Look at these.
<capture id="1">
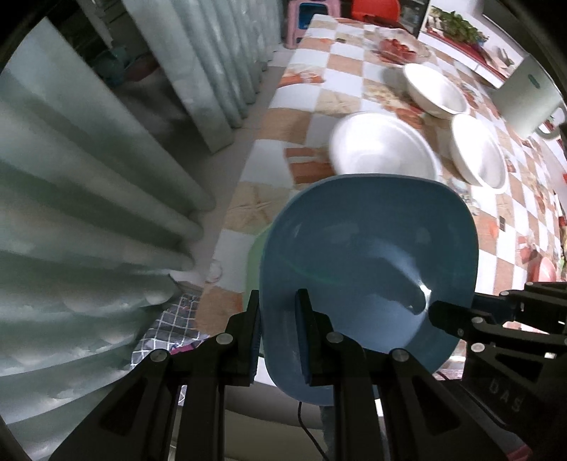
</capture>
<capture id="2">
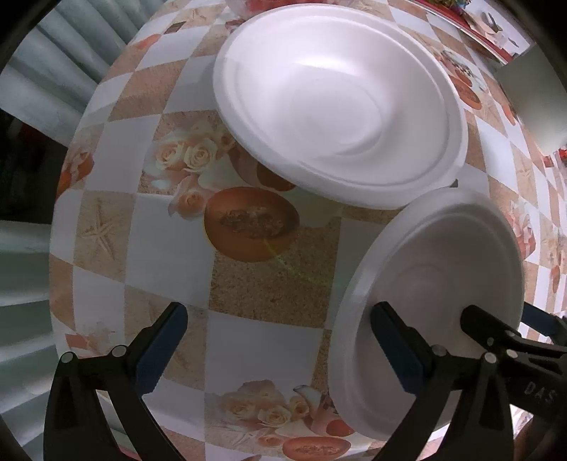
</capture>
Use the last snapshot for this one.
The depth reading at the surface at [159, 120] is 106 mm.
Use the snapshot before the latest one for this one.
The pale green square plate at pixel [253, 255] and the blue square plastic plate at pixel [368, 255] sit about 111 mm from each other.
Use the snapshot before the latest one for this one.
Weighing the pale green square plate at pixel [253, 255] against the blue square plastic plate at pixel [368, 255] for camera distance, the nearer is the blue square plastic plate.
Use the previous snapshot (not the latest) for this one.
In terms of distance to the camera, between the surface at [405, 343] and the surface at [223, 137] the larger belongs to the surface at [223, 137].
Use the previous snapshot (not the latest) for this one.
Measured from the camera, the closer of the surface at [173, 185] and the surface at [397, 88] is the surface at [397, 88].
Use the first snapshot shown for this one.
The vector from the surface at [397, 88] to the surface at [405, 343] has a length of 373 mm.
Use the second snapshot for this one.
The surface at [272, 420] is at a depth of 94 mm.
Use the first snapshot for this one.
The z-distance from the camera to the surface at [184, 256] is 767 mm.
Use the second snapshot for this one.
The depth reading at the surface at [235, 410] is 95 mm.
